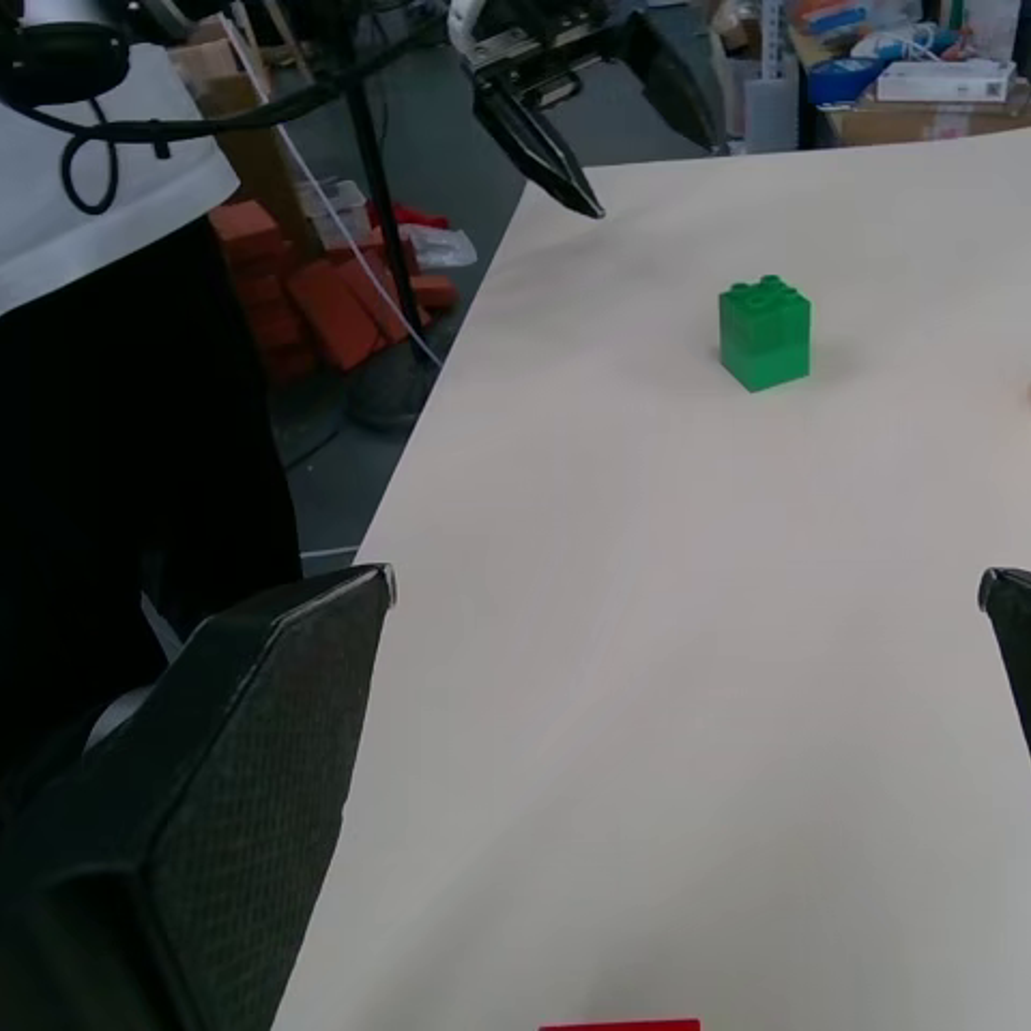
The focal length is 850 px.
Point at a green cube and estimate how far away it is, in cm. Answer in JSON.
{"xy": [765, 316], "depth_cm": 36.7}
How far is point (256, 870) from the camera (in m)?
0.065
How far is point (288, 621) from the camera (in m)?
0.073
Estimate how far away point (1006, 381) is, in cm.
37.5
